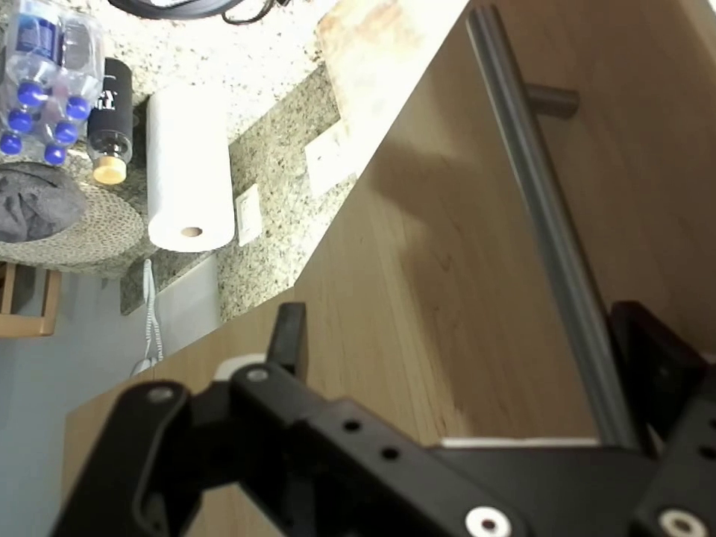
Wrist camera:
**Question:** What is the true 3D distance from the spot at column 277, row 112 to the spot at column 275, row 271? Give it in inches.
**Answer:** approximately 13.6 inches

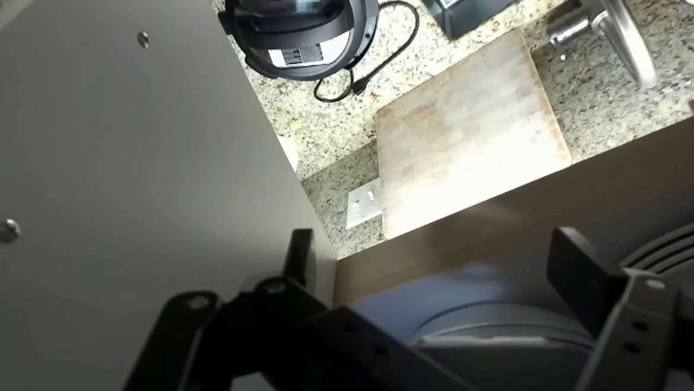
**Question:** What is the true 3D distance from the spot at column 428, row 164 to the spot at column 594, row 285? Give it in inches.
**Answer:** approximately 31.0 inches

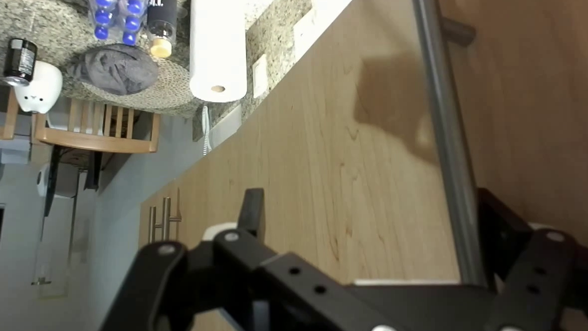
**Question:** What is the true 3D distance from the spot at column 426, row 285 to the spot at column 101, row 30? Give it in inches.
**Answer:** approximately 41.3 inches

